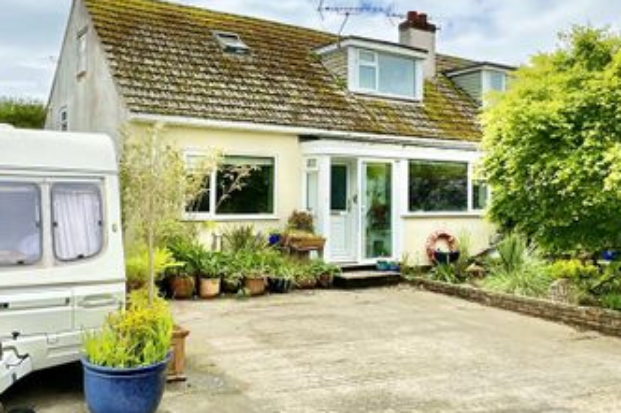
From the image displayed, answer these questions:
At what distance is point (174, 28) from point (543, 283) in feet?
35.5

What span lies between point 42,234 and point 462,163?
1234cm

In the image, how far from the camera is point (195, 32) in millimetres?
16115

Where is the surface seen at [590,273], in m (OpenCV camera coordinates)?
(5.38, 1.28, 11.61)

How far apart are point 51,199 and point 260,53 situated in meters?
11.0

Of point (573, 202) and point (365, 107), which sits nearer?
point (573, 202)

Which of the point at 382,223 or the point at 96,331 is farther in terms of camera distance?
the point at 382,223

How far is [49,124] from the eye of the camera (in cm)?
2016

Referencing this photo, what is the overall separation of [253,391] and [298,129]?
27.7 feet

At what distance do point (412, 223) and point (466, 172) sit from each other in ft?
7.93

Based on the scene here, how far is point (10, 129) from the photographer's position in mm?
6570

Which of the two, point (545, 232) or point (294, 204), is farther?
point (294, 204)

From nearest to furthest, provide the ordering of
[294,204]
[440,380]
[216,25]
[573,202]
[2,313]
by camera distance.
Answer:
[2,313]
[440,380]
[573,202]
[294,204]
[216,25]

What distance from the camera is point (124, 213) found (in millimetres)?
9477

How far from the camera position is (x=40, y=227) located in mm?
6313

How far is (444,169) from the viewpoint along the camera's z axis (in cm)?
1623

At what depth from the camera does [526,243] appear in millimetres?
12811

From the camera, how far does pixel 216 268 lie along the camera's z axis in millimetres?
11826

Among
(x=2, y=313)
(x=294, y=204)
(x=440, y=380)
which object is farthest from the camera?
(x=294, y=204)

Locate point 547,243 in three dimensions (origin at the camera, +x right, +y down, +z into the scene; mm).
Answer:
(3904, 608, 9972)

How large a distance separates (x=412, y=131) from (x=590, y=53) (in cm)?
687

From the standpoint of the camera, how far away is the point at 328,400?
20.5 ft

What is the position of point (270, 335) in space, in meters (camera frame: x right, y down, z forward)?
(-0.56, 1.83, 8.96)
